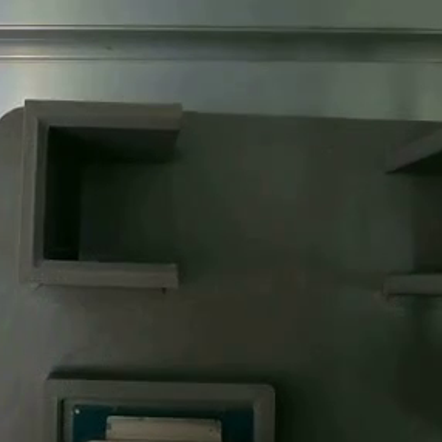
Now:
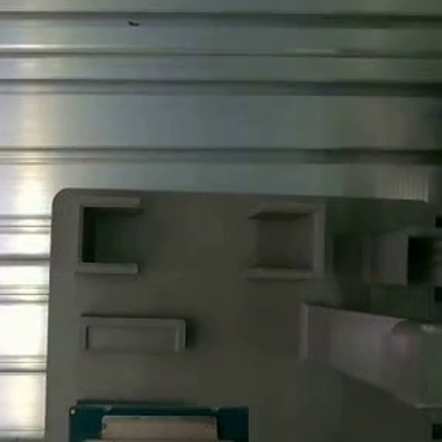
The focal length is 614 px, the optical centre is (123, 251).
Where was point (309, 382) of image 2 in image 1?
out of view
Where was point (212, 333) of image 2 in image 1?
[323, 405]
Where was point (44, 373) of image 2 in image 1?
out of view
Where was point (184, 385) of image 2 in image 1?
out of view
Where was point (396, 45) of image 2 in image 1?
out of view
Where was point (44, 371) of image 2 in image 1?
out of view
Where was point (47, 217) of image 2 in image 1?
out of view
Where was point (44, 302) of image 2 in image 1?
out of view
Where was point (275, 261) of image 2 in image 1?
out of view
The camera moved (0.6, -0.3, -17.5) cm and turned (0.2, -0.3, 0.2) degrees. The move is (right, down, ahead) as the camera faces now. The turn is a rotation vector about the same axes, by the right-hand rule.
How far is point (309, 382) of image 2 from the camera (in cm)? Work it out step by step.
In image 1: out of view, so can't triangulate
Depth by eye ≈ 34.2 cm
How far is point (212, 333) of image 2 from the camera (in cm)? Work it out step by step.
In image 1: (323, 405)
Lens distortion: small
Corrected for the turn = (323, 405) rotated by (-0.2, 0.3, -0.2) degrees = (327, 407)
Shift in x = 327 − 212 = 115 px
Pixels from centre = 327 − 123 = 204 px
Depth = (focal length × move right − pixels from centre × move ahead) / shift = (614 × 0.6 − 204 × (-17.5)) / 115 = (368.4 − (-3570)) / 115 = 3938.4 / 115 = 34.2 cm
